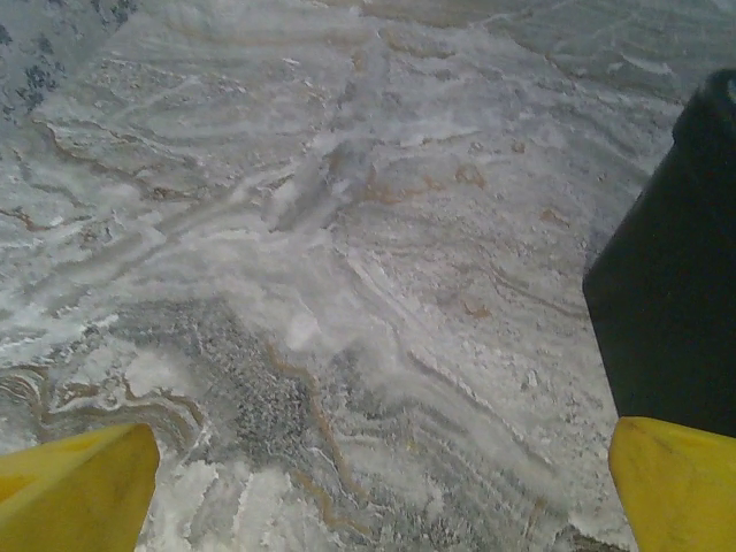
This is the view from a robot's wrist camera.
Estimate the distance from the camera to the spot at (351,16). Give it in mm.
305
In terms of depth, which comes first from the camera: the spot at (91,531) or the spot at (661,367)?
spot at (91,531)
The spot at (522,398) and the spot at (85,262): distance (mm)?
178
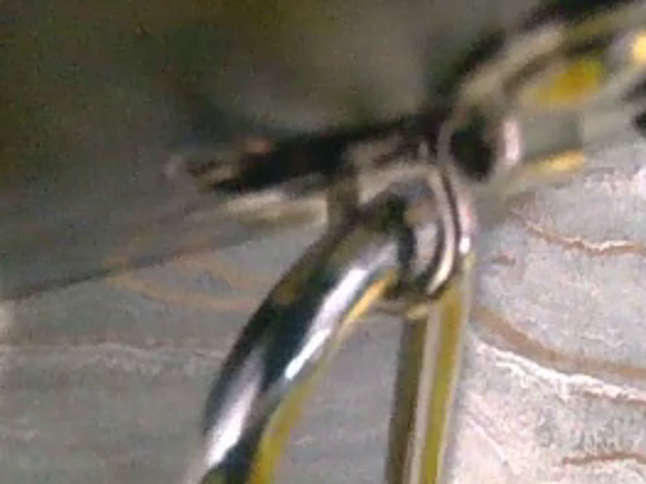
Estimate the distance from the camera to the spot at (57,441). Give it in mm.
95
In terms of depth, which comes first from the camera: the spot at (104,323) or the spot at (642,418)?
spot at (104,323)
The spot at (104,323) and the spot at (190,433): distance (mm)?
15
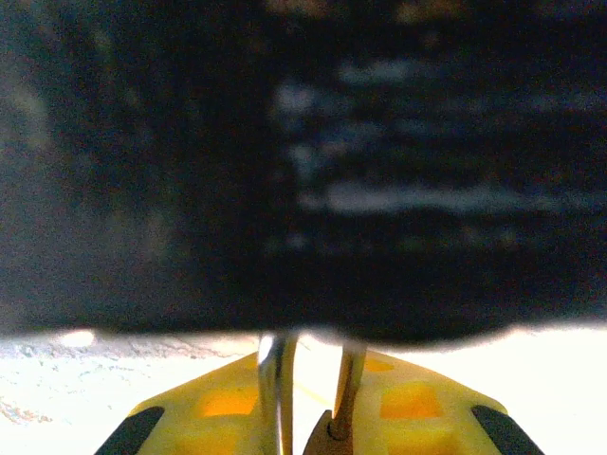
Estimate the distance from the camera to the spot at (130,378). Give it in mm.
111
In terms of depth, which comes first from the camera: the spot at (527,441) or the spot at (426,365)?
spot at (527,441)
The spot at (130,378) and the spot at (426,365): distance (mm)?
89
